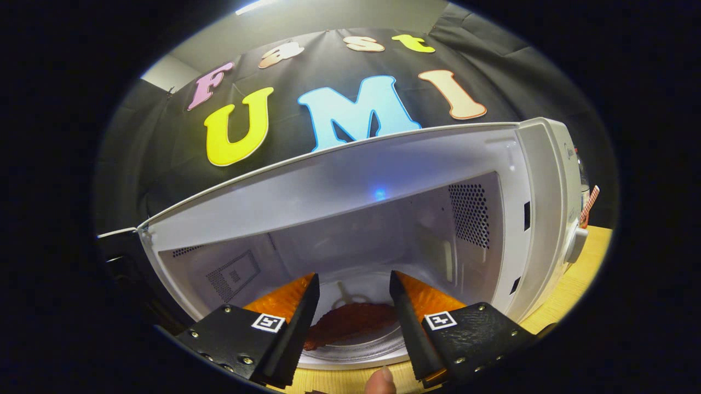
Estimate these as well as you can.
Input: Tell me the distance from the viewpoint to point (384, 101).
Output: 47 cm.
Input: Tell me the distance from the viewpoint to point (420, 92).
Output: 46 cm.
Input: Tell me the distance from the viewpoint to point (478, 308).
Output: 6 cm.
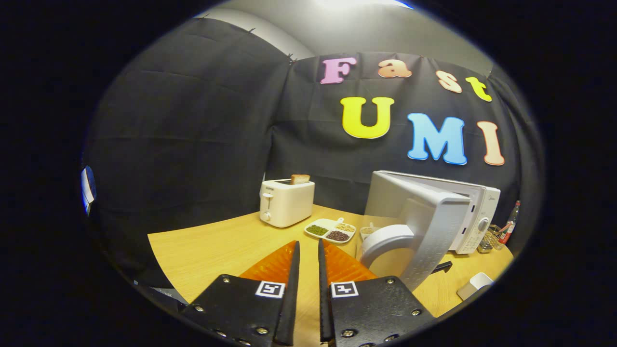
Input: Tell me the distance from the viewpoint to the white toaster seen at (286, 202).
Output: 48 cm.
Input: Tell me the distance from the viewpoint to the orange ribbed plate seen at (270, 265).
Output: 9 cm.
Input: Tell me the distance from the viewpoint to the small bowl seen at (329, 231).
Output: 47 cm.
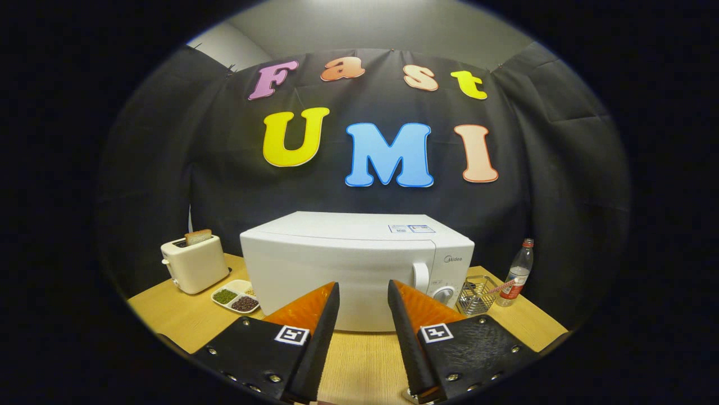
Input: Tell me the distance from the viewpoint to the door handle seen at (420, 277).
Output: 23 cm.
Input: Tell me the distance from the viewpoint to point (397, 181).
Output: 67 cm.
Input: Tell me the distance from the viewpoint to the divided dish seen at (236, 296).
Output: 35 cm.
